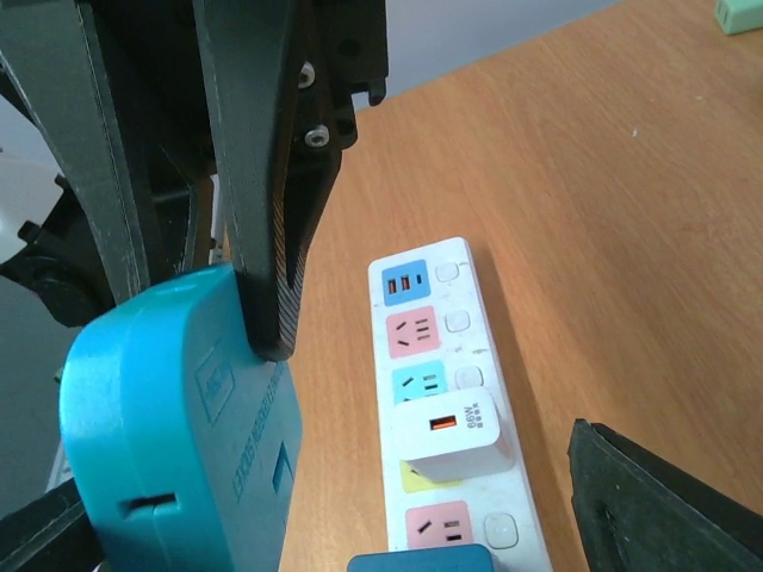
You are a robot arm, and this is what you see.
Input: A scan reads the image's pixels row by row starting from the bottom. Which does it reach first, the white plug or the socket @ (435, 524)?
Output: the socket
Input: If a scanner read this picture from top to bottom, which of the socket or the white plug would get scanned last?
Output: the socket
